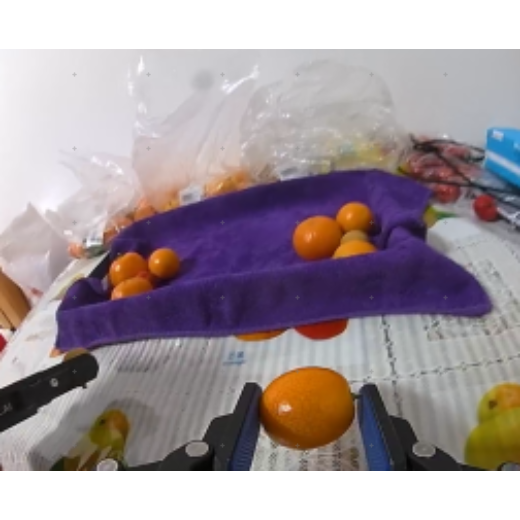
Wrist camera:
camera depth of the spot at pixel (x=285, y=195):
365 mm
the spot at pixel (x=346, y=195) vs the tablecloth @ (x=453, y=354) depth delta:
197 mm
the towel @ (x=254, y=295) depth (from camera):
198 mm
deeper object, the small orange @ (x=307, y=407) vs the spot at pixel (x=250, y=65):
The spot at pixel (x=250, y=65)
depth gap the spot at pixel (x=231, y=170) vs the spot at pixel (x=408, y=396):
320 mm
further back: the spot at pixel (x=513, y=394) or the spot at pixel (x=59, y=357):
The spot at pixel (x=59, y=357)
